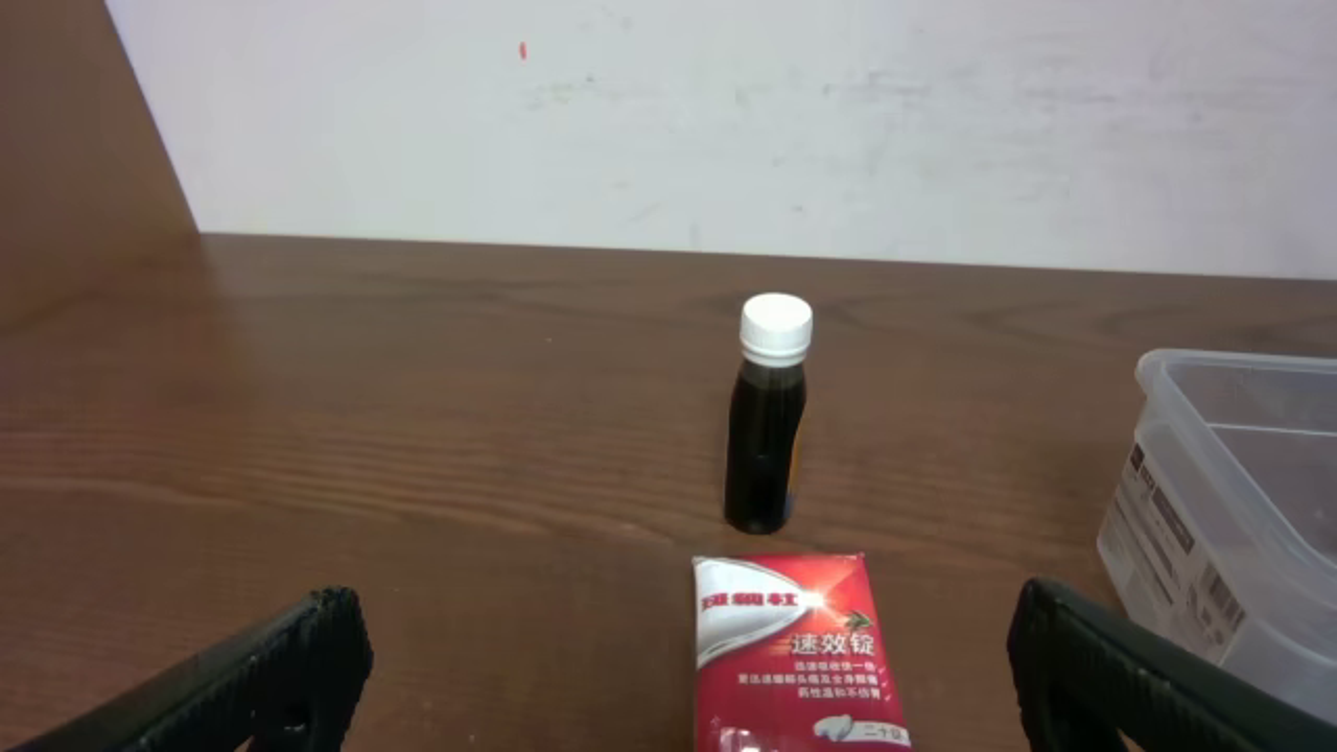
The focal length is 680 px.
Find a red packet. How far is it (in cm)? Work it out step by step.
Location: (796, 688)
Edges: (699, 655), (882, 652)
Size in the image = sqrt((882 - 699)**2 + (655 - 652)**2) = 183 px
True size ~ 6.4 cm
Depth = focal length * true size / size in the image = 680 * 6.4 / 183 = 23.8 cm
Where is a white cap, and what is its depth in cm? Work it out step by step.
Location: (778, 314)
Edges: (776, 293), (776, 366)
Size in the image = 366 - 293 = 73 px
True size ~ 3.2 cm
Depth = focal length * true size / size in the image = 680 * 3.2 / 73 = 29.8 cm
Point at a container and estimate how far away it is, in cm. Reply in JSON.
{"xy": [1218, 533], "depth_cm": 22.8}
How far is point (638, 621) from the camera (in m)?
0.291
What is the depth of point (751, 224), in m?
0.592
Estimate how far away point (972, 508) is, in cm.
34.4
